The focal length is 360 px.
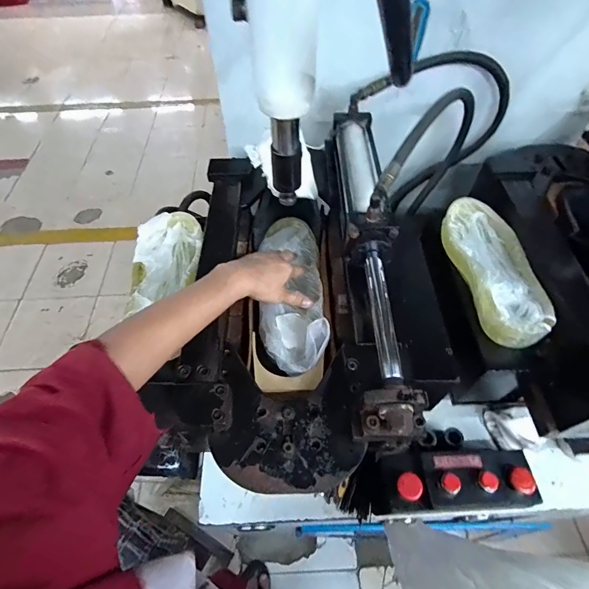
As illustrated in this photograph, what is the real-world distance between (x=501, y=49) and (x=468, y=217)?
0.31 meters

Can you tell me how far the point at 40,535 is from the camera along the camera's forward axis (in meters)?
0.23

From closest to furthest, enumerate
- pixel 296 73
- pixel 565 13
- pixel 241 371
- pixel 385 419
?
pixel 296 73 → pixel 385 419 → pixel 241 371 → pixel 565 13

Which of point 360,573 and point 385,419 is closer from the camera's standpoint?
point 385,419

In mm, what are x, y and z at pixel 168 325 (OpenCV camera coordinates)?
(-144, 35, 413)

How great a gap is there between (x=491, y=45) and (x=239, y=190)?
535mm

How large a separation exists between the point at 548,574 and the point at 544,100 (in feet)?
2.79

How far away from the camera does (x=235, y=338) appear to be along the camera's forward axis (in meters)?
0.54

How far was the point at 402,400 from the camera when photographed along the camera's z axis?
1.247 feet

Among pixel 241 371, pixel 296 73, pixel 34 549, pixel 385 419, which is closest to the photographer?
pixel 34 549

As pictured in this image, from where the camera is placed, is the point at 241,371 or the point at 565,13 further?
the point at 565,13

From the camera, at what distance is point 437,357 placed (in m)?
0.56

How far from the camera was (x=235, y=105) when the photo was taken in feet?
2.47

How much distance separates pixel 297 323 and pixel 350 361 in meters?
0.16

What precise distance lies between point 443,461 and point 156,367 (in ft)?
1.61

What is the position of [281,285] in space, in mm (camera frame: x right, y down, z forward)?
(-19, -13, 530)

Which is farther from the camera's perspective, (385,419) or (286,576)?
(286,576)

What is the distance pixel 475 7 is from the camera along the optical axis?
2.045 ft

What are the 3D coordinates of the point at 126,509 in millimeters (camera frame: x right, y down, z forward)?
(-325, 415, 700)

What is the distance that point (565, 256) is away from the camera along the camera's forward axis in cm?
64.7

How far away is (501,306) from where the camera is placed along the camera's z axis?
0.57m

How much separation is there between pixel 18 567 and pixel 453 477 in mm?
557

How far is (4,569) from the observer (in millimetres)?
208
